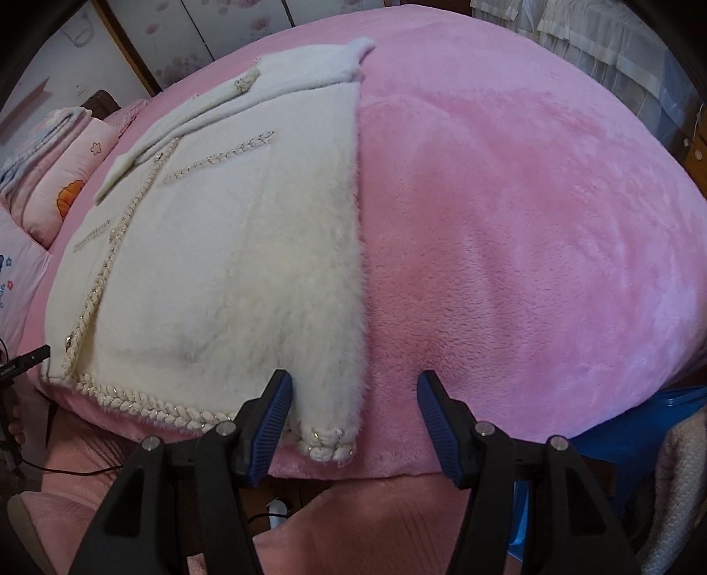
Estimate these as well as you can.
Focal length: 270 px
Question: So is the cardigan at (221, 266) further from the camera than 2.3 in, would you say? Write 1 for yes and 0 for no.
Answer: 1

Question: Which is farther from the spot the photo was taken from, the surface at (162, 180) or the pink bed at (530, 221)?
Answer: surface at (162, 180)

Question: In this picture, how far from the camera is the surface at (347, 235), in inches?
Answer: 5.0

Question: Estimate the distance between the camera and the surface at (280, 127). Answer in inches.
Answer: 7.3

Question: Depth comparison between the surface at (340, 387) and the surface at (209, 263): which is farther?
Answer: surface at (209, 263)

